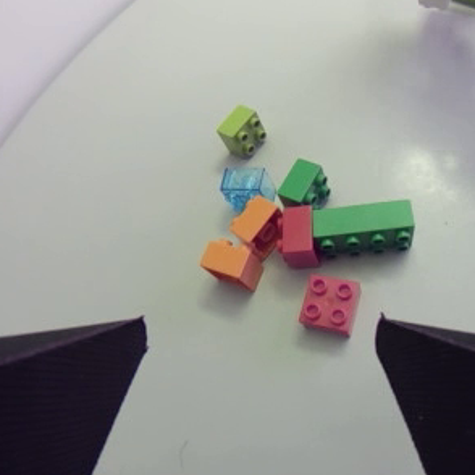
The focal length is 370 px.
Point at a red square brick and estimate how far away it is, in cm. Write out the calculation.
Position in the image: (333, 306)
Edges: (323, 330), (335, 278)
Apparent span = sqrt((335 - 323)^2 + (330 - 278)^2) = 53 px
Real span: about 3.2 cm
Depth = focal length * real span / apparent span = 370 * 3.2 / 53 = 22.3 cm
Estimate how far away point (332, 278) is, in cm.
22.2
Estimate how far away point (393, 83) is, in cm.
29.4
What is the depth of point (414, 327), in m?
0.093
